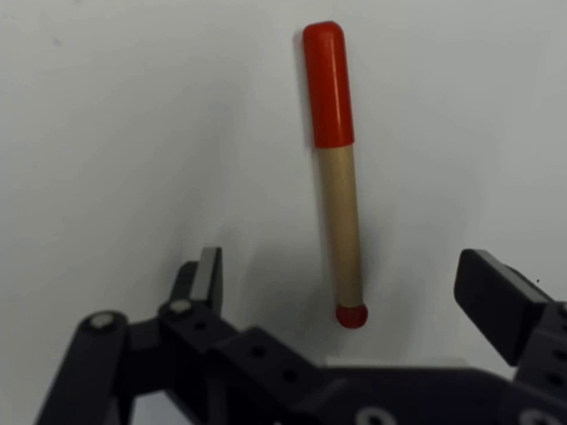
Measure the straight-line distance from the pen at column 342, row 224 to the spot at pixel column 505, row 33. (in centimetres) That's roughly 11.4 centimetres.
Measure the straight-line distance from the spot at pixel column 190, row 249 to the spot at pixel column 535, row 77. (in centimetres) That's roughly 17.7 centimetres.
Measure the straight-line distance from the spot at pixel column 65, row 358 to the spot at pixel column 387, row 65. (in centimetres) That's roughly 16.2 centimetres.
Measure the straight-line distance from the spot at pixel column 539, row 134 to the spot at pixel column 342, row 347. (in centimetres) That's roughly 14.0 centimetres.
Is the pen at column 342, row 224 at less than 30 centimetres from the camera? Yes.
